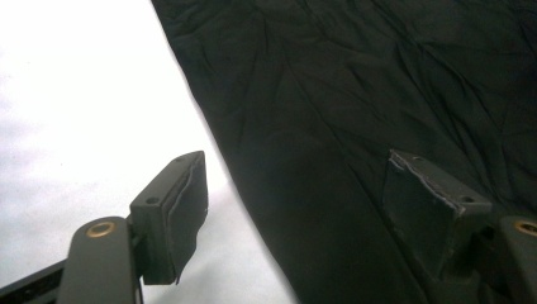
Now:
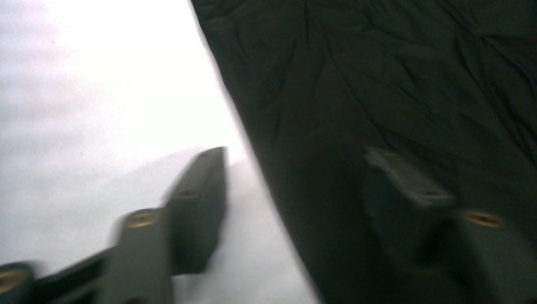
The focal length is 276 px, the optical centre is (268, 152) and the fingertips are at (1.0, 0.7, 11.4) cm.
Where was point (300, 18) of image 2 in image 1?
[263, 33]
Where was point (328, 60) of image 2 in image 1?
[287, 69]
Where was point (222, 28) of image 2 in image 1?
[189, 45]
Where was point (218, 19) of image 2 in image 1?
[185, 37]
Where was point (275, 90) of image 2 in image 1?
[239, 98]
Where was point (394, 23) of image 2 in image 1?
[344, 35]
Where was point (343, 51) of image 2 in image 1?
[300, 61]
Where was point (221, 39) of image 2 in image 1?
[188, 55]
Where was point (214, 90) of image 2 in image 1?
[184, 101]
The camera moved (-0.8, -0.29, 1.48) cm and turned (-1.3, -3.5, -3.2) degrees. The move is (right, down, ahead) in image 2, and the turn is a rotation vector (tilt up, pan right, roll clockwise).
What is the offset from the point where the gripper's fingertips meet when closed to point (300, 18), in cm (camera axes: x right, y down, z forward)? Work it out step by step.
Match in image 1: (263, 33)
Lens distortion: small, but the point shifts too little to triangulate reliably
Depth by eye ≈ 16.1 cm
Right of the camera = (x − centre x) × depth ÷ focal length = (300 − 268) × 16.1 ÷ 276 = 1.9 cm
Down from the camera = (y − centre y) × depth ÷ focal length = (18 − 152) × 16.1 ÷ 276 = -7.8 cm
From the fingertips = (right, down, depth) − fingertips = (1.9, -7.8, 16.1) − (1.0, 0.7, 11.4) = (0.9, -8.5, 4.7) cm
Between the fingers? no
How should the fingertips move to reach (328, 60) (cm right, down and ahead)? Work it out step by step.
Match in image 1: (287, 69)
Lens distortion: small
Without the rotation = (287, 69) rotated by (1.3, 3.5, 3.2) degrees = (309, 63)
Disparity in x = 309 − 328 = -19 px
Pixels from centre = 309 − 268 = 41 px
Depth = (focal length × move right − pixels from centre × move ahead) ÷ disparity = (276 × (-0.8) − 41 × 1.48) ÷ (-19) = (-220.8 − 60.68) ÷ (-19) = -281.48 ÷ (-19) = 14.8 cm
Right of the camera = (x − centre x) × depth ÷ focal length = (328 − 268) × 14.8 ÷ 276 = 3.2 cm
Down from the camera = (y − centre y) × depth ÷ focal length = (60 − 152) × 14.8 ÷ 276 = -4.9 cm
From the fingertips = (right, down, depth) − fingertips = (3.2, -4.9, 14.8) − (1.0, 0.7, 11.4) = (2.2, -5.6, 3.4) cm
Between the fingers? no
